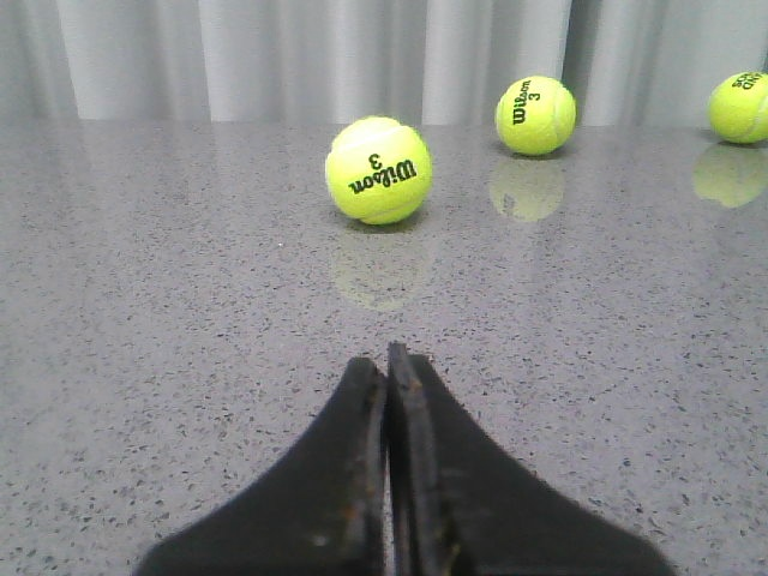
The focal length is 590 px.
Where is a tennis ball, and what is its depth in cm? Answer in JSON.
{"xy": [377, 162], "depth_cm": 35.1}
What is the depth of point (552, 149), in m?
0.52
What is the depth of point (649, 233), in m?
0.38
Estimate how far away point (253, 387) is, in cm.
23.5
